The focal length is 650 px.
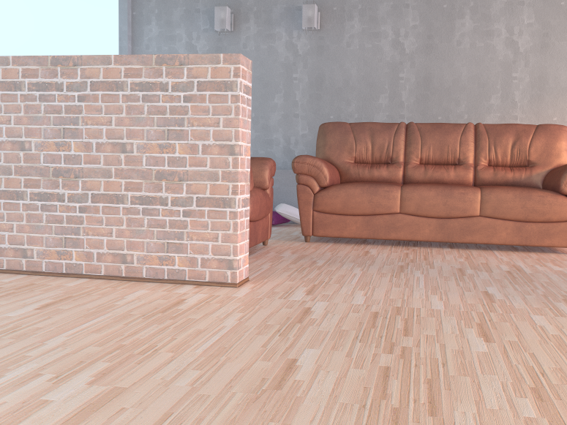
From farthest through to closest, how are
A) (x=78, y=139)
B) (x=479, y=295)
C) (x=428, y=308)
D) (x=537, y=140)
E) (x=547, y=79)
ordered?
(x=547, y=79), (x=537, y=140), (x=78, y=139), (x=479, y=295), (x=428, y=308)

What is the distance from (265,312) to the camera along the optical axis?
2.48m

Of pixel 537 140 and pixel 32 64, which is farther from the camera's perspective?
pixel 537 140

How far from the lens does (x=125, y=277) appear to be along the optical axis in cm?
310

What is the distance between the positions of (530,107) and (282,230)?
103 inches

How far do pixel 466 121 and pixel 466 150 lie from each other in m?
1.09

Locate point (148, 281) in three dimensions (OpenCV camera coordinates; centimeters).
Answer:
(-64, 33, 308)

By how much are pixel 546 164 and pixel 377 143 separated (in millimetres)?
1341

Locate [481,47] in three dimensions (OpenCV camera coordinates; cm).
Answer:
(187, -156, 617)

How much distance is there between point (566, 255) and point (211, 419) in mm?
3685

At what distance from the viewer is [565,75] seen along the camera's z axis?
19.8 feet

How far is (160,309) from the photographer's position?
8.23ft

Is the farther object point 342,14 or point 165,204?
point 342,14

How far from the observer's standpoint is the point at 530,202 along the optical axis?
4493 mm

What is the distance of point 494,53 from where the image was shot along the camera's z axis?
6.15m

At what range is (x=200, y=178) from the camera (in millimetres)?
2993

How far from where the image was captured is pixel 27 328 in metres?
2.17

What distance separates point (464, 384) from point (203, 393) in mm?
681

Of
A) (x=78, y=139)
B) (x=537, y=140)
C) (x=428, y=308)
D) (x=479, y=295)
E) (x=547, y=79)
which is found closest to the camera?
(x=428, y=308)

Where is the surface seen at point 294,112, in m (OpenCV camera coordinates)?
(0.11, -1.01, 6.58)

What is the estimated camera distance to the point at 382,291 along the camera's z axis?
9.75 ft

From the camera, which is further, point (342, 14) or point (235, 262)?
point (342, 14)

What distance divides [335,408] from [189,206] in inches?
66.5
